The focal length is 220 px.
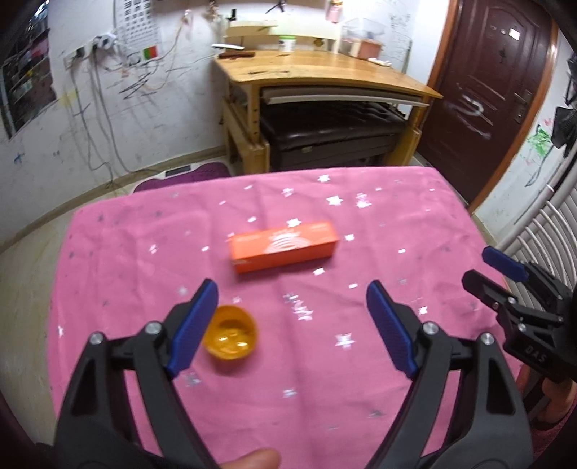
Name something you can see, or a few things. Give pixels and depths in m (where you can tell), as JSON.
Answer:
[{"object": "pink star-print tablecloth", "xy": [325, 361], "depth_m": 0.149}, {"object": "brown door", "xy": [487, 72]}, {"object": "orange carton box", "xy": [284, 246], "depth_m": 0.182}, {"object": "wooden desk", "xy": [325, 72], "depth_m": 0.679}, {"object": "small orange cup", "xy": [231, 332], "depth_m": 0.157}]

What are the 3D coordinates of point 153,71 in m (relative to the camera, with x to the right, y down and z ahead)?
(-0.750, -0.853, 0.806)

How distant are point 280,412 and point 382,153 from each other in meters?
1.365

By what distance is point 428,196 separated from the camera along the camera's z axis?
0.279 metres

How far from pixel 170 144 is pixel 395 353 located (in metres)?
1.538

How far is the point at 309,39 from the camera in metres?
1.024

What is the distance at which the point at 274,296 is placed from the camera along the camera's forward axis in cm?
18.0

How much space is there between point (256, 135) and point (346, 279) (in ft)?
2.509

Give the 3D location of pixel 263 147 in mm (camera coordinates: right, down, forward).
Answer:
(-110, -309, 813)

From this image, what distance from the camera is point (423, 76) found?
1.279 metres

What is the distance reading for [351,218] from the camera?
0.783 ft

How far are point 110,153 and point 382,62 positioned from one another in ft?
6.095

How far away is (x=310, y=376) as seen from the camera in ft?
0.464

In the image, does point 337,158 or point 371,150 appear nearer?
point 337,158

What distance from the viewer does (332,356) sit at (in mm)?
152

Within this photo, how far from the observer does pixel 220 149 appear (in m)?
1.423

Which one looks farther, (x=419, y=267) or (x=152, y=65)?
(x=152, y=65)

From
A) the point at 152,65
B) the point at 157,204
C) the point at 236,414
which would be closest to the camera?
the point at 236,414
